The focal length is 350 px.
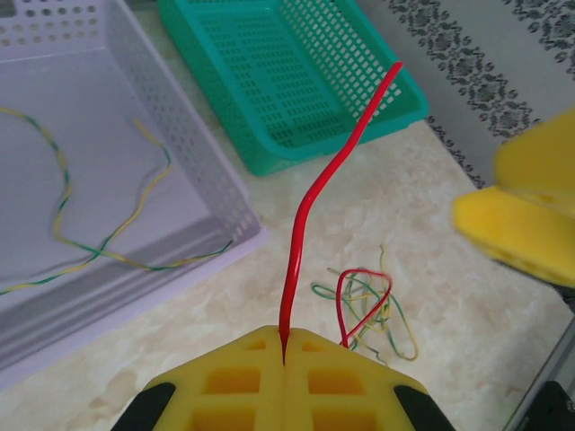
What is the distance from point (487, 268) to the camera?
20.46 inches

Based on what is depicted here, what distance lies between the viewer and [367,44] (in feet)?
1.590

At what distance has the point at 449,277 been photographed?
1.589 ft

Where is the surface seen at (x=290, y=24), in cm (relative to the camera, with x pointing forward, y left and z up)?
(56.8, -1.5, 31.4)

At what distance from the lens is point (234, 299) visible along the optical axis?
0.363 metres

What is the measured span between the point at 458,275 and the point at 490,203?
0.376 metres

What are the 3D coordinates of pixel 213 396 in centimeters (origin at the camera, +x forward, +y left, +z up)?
(6.0, 1.2, -3.0)

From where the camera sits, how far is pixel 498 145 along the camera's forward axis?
613mm

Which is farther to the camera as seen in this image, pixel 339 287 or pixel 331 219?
pixel 331 219

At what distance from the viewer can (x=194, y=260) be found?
0.360m

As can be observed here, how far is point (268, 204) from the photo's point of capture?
427 millimetres

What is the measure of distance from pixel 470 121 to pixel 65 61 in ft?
2.082

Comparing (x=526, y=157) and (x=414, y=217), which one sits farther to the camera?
(x=414, y=217)

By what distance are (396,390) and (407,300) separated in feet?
1.348

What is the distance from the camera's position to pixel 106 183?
36.2 centimetres

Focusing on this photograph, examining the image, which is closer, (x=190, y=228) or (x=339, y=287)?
(x=190, y=228)

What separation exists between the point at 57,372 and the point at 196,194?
20.6 cm

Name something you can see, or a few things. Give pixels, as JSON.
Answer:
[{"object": "red cable", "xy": [301, 215]}, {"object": "teal basket", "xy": [269, 162]}]
